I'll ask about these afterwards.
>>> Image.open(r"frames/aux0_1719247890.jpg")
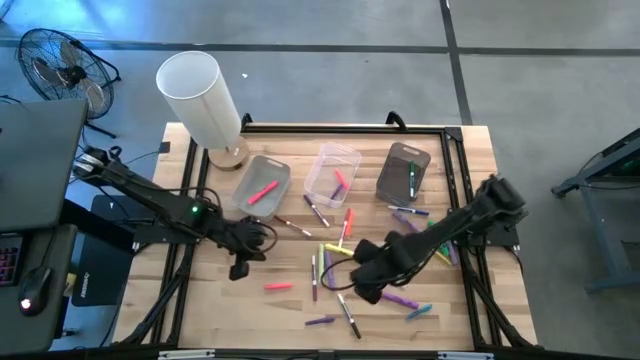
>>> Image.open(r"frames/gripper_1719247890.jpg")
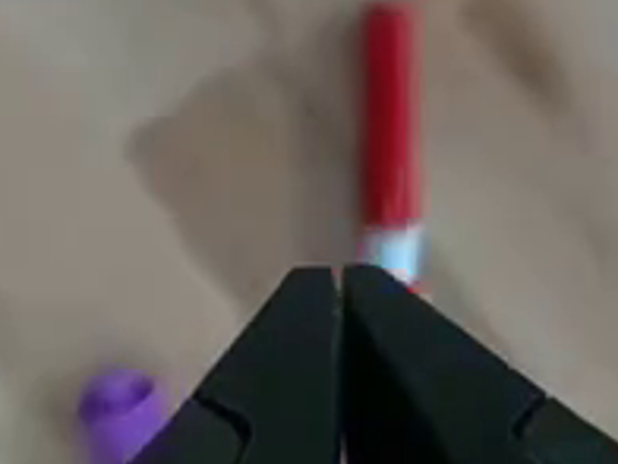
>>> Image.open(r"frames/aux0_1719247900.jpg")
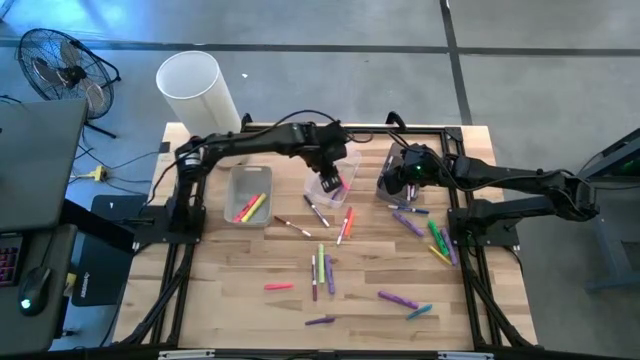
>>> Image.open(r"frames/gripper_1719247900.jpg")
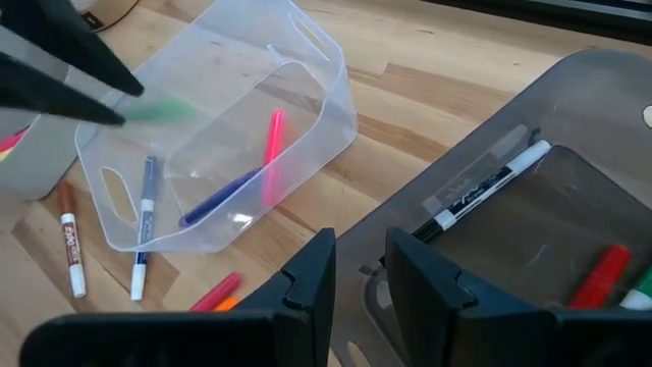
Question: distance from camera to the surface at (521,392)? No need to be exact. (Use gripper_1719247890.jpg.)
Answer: Seen from the camera, the surface at (521,392) lies at a depth of 77 millimetres.

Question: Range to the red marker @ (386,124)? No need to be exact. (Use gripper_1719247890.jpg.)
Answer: The camera is separated from the red marker @ (386,124) by 211 millimetres.

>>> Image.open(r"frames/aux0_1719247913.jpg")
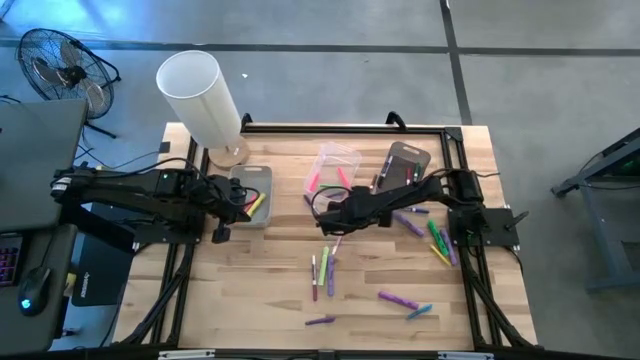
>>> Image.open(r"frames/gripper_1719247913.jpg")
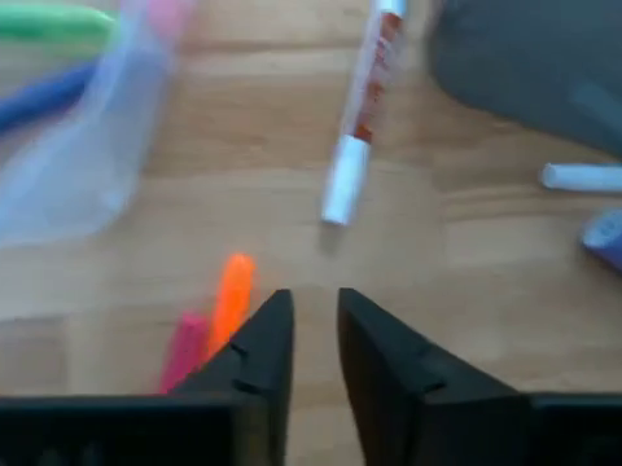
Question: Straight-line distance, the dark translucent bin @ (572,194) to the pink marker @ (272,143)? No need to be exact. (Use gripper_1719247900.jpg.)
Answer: The dark translucent bin @ (572,194) and the pink marker @ (272,143) are 224 millimetres apart.

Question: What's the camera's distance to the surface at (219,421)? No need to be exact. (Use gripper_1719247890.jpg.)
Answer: The camera depth at the surface at (219,421) is 72 millimetres.

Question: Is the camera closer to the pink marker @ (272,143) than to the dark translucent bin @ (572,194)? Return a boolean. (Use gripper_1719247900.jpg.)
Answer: False

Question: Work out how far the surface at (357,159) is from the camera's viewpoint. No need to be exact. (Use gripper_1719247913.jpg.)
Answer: The surface at (357,159) sits 160 millimetres from the camera.

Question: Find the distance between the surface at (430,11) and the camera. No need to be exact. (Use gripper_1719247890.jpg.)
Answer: From the lens, the surface at (430,11) is about 212 millimetres away.

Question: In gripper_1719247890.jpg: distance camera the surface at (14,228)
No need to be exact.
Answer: The estimated depth of the surface at (14,228) from the camera is 216 millimetres.

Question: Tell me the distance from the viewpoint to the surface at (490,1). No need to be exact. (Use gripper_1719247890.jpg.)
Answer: In camera coordinates, the surface at (490,1) has a depth of 213 millimetres.

